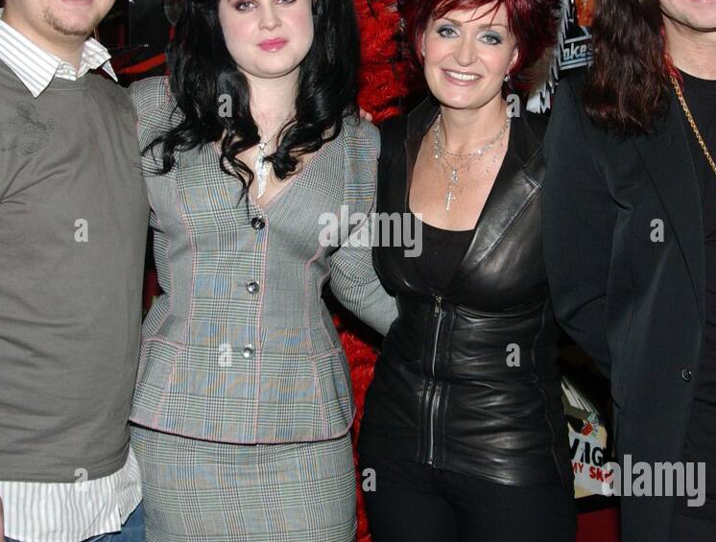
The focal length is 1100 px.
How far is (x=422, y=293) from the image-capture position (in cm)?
239

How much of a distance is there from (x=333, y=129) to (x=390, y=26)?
1.04 m

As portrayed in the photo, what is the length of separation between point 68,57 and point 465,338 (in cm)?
100

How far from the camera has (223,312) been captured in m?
2.28

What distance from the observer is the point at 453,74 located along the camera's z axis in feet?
7.87

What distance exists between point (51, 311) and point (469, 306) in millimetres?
863

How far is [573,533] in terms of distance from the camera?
7.75ft

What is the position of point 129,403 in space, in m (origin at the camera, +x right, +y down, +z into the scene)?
(-0.47, 0.27, 2.26)

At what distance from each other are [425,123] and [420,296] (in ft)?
1.49

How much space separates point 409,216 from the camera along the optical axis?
2.47 metres

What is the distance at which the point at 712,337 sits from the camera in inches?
78.0

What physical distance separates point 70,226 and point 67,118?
0.22m

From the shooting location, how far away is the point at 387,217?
8.16 feet

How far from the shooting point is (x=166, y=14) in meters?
3.63

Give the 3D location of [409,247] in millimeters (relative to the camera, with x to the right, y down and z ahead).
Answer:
(114, -51, 2429)

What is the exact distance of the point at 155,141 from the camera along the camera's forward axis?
233 cm

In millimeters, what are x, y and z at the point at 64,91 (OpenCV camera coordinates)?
(-578, -354, 2171)

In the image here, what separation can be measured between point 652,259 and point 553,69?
1730 mm
